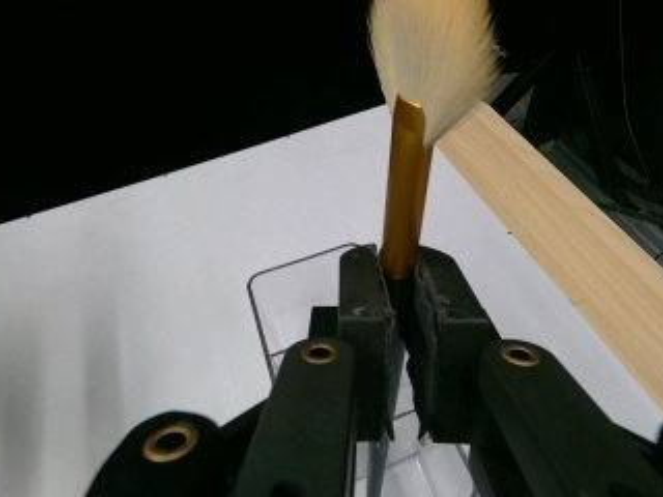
pixel (630, 396) range from camera (m): 0.27
depth reading for pixel (158, 181) (m): 0.44
camera-to-pixel (353, 193) distance (m): 0.40
pixel (545, 104) camera range (m): 1.33
pixel (226, 379) depth (m): 0.30
